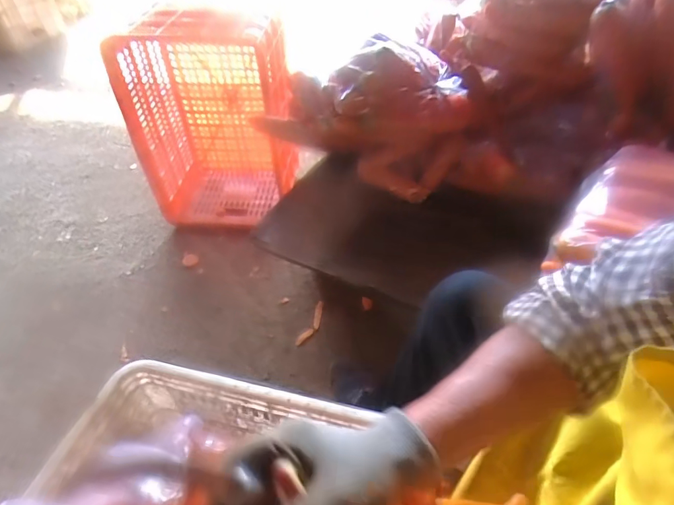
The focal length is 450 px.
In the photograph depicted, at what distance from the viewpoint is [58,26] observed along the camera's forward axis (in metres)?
1.84

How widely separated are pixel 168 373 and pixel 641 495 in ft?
1.81

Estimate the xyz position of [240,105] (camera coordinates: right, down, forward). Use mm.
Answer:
(-255, -392, 1193)

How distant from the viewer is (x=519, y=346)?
0.33m

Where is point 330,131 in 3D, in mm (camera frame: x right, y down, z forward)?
(-13, -238, 872)

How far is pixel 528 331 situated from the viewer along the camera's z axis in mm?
336

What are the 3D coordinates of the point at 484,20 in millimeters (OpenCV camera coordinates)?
(275, -432, 827)

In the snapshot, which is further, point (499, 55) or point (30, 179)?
point (30, 179)

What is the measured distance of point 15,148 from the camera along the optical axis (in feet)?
4.63

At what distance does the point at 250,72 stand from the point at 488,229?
688 mm

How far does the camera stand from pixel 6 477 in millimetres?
784

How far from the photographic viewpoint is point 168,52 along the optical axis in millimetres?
1100

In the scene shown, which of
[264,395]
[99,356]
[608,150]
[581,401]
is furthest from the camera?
[99,356]

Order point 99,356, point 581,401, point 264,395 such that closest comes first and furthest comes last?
1. point 581,401
2. point 264,395
3. point 99,356

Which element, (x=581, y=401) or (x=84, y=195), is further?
(x=84, y=195)

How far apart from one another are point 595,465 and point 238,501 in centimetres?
30.3

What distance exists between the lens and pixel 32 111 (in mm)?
1630

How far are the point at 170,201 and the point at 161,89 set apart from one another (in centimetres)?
28.8

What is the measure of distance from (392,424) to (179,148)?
114.0 centimetres

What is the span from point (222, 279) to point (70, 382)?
371 millimetres

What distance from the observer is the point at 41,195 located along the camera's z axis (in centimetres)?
129.8

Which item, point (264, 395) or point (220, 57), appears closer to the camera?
point (264, 395)

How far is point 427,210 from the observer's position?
3.080 feet
